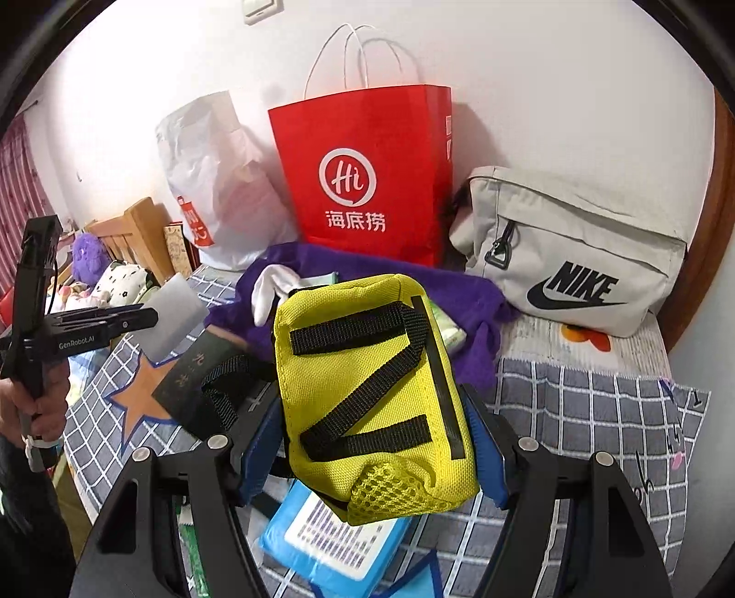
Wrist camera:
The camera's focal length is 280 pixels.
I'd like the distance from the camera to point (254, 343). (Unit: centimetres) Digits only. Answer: 35.3
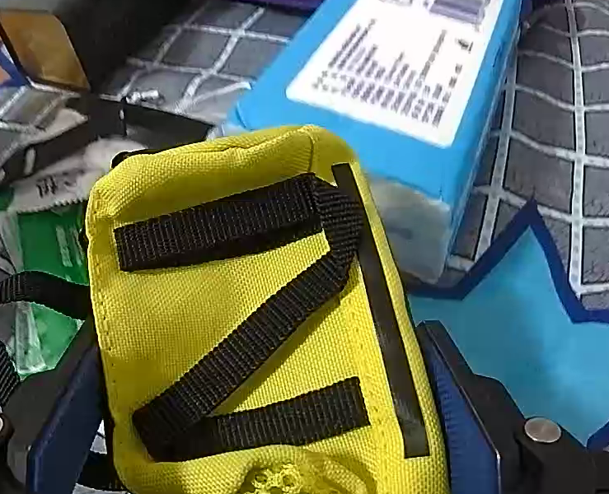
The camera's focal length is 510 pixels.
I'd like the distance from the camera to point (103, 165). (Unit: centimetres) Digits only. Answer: 21.6
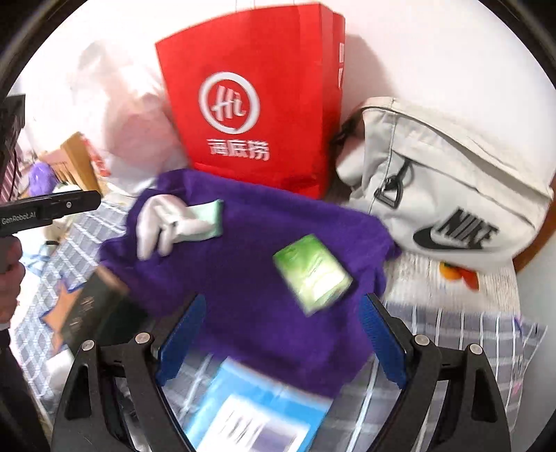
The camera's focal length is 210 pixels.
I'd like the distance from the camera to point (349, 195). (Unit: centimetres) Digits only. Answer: 31.9
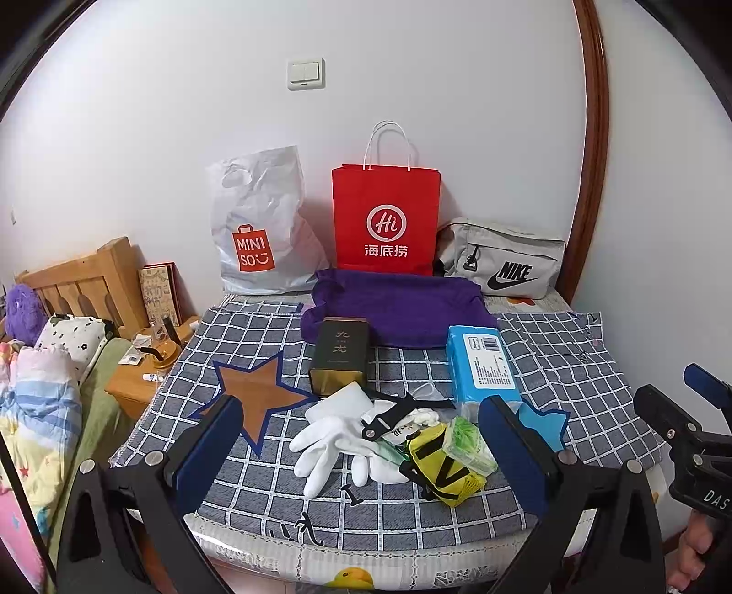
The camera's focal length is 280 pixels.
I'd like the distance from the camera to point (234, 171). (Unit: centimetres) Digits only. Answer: 43.9
